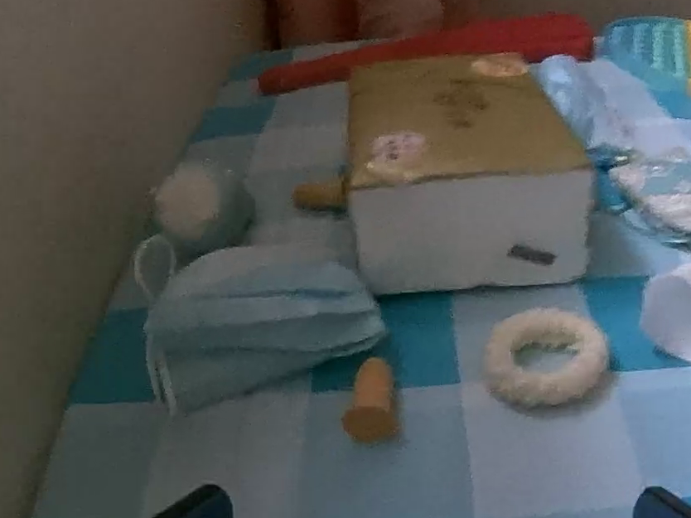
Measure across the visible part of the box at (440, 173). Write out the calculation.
Physical size ≈ 9.0 cm
Edges: (349, 179), (590, 164)
Apparent size = sqrt((590 - 349)^2 + (179 - 164)^2) = 241 px
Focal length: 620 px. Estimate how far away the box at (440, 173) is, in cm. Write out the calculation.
Depth = focal length * physical size / apparent size = 620 * 9.0 / 241 = 23.2 cm
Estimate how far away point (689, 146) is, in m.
0.35
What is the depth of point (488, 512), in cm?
18.4
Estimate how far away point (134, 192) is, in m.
0.30
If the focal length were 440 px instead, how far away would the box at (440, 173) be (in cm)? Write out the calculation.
Depth = focal length * physical size / apparent size = 440 * 9.0 / 241 = 16.4 cm
